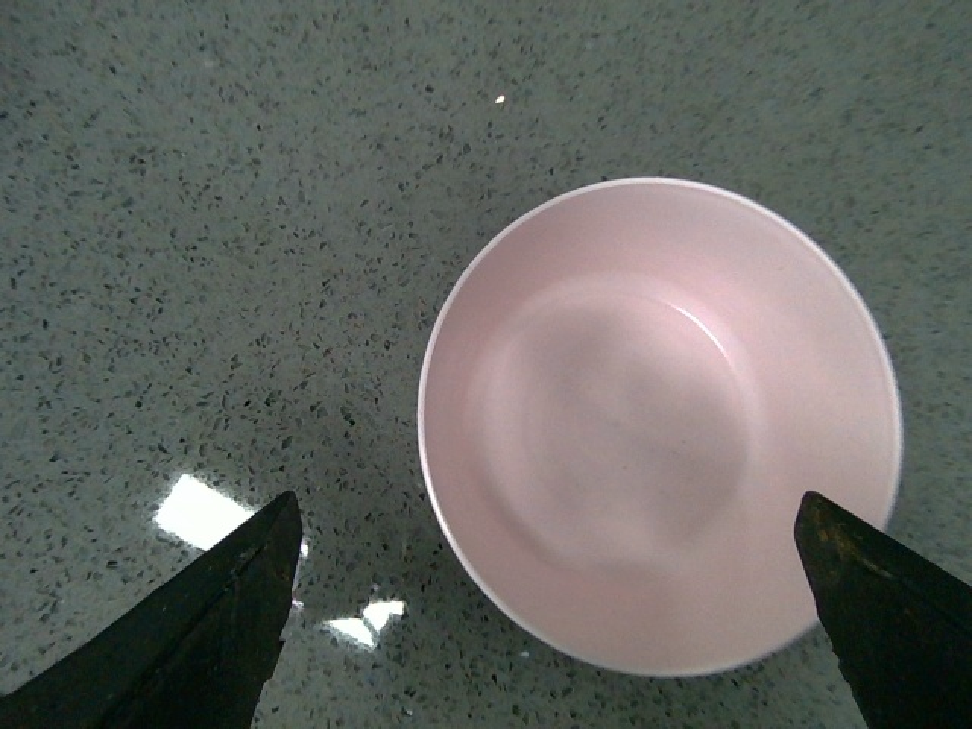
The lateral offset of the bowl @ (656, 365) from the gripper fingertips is 4.5 cm to the right.
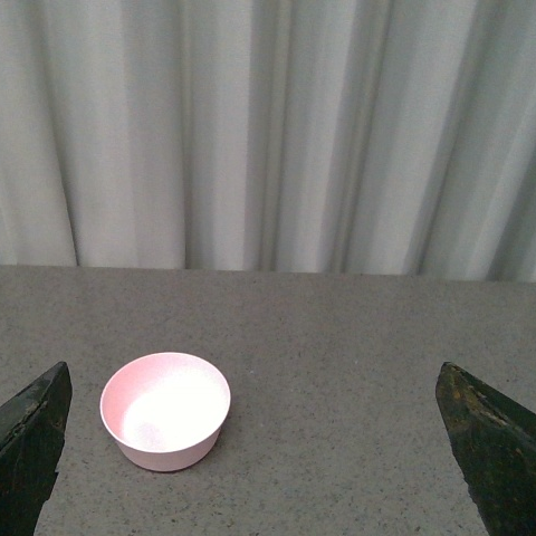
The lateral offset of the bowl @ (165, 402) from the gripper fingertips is 5.5 cm to the left.
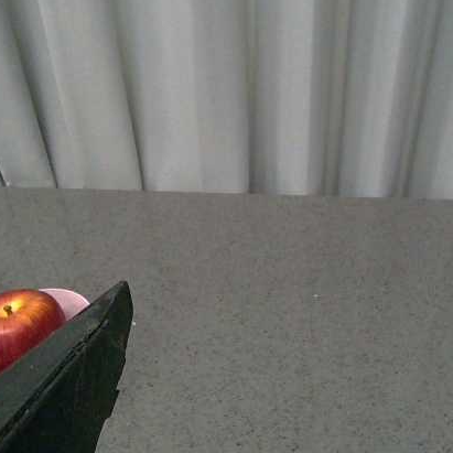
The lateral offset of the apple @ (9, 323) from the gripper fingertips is 22.3 cm to the left.
